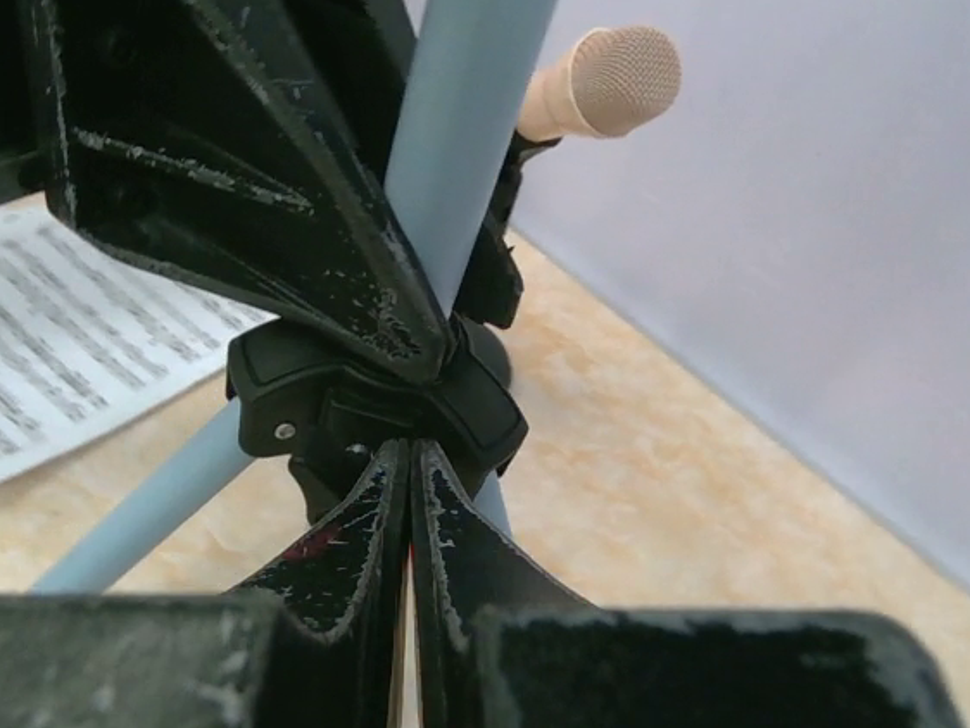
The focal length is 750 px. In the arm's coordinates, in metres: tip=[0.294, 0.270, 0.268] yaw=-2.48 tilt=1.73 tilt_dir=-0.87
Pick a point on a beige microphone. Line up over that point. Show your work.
Beige microphone: pixel (603, 92)
Spot straight below the gripper: (408, 459)
Offset right in the image ≈ 0.082 m
Offset up in the image ≈ 0.228 m
Image right, in the arm's axes = (cos(yaw), sin(yaw)) = (cos(-2.48), sin(-2.48)) = (-0.789, -0.614)
Image up, in the arm's axes = (-sin(yaw), cos(yaw)) = (0.614, -0.789)
Move = offset right × image right + offset up × image up = 0.082 × (-0.789, -0.614) + 0.228 × (0.614, -0.789) = (0.075, -0.230) m
New position = tip + move = (0.294, 0.270) + (0.075, -0.230) = (0.369, 0.040) m
Distance to move = √(0.075² + (-0.230)²) = 0.242 m
Lined up before moving (within 0.02 m)? 0.242 ≥ 0.02, so no
